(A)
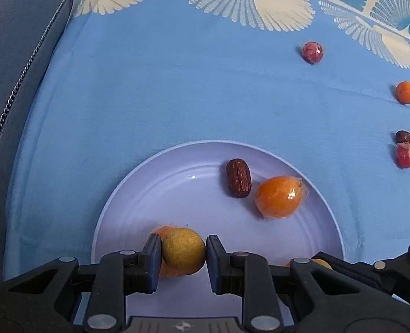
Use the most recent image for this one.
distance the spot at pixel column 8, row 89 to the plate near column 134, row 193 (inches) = 6
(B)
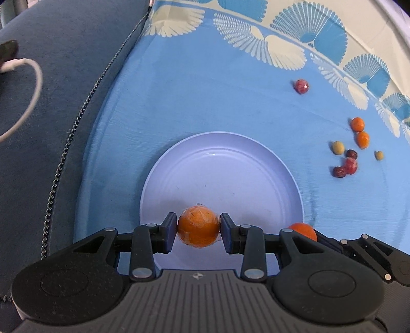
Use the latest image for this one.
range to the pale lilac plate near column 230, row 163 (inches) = 9
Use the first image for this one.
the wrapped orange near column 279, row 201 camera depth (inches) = 8
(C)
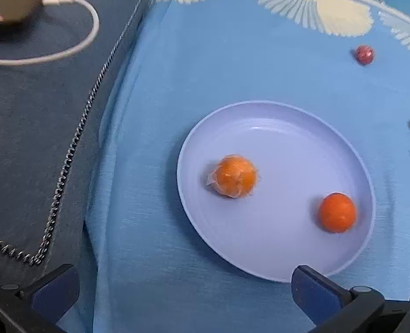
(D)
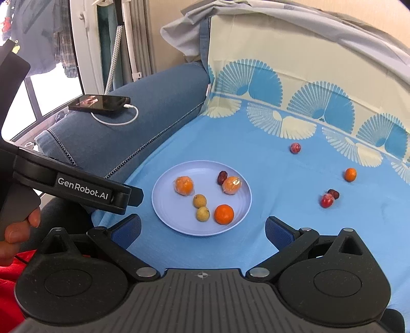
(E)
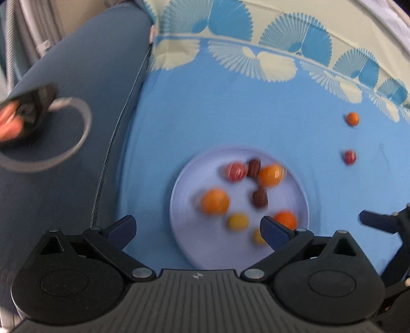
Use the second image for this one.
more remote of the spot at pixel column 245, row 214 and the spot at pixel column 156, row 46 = spot at pixel column 156, row 46
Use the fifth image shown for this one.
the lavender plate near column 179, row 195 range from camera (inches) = 10
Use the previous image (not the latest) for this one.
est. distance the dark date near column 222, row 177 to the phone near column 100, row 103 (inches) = 13
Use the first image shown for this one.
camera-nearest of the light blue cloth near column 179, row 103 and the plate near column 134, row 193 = plate
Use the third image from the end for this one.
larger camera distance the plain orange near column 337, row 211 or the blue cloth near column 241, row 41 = blue cloth
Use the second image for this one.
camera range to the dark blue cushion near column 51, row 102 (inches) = 5
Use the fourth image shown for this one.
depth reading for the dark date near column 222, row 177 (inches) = 16
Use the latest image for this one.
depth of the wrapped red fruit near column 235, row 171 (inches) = 11
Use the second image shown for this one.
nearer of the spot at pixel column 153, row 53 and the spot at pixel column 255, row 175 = spot at pixel column 255, row 175
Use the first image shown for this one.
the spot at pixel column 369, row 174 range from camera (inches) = 11
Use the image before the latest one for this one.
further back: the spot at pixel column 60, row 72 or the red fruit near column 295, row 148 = spot at pixel column 60, row 72
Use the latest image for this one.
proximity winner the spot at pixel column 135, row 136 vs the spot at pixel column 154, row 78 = spot at pixel column 135, row 136
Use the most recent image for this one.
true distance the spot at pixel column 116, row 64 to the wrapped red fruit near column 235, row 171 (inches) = 10
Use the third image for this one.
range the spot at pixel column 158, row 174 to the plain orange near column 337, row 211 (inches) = 7
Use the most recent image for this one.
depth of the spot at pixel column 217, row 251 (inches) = 9
